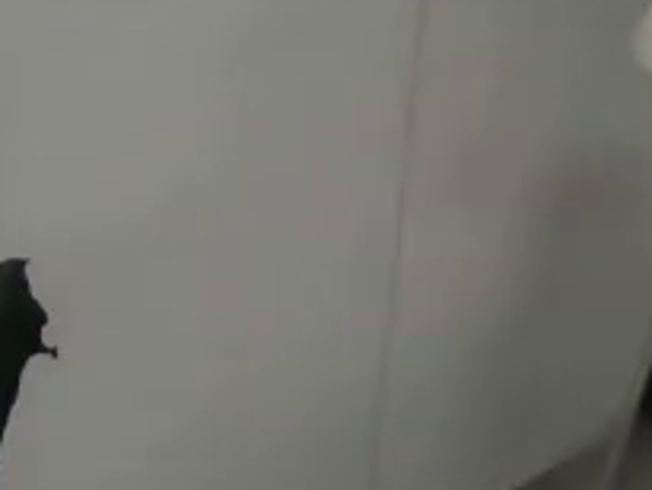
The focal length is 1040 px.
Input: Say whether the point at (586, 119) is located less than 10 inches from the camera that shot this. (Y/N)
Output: N
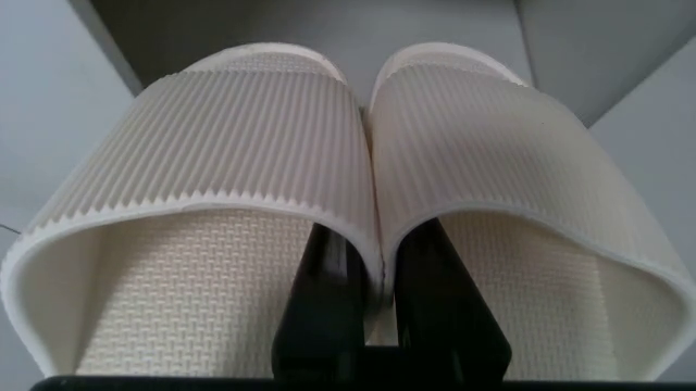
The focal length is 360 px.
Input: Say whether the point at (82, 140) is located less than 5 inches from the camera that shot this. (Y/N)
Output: N
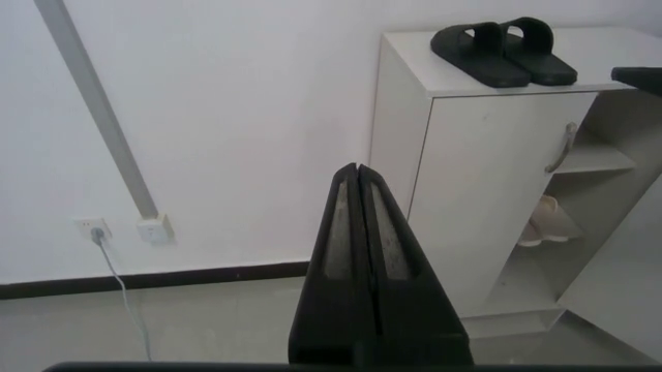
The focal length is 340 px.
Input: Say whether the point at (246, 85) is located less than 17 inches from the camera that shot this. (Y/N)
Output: N
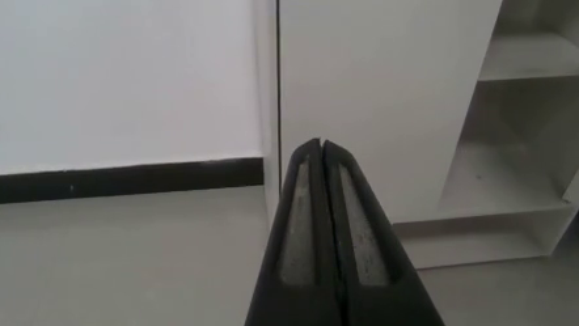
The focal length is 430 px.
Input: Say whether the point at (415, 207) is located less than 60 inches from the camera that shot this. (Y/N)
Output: Y
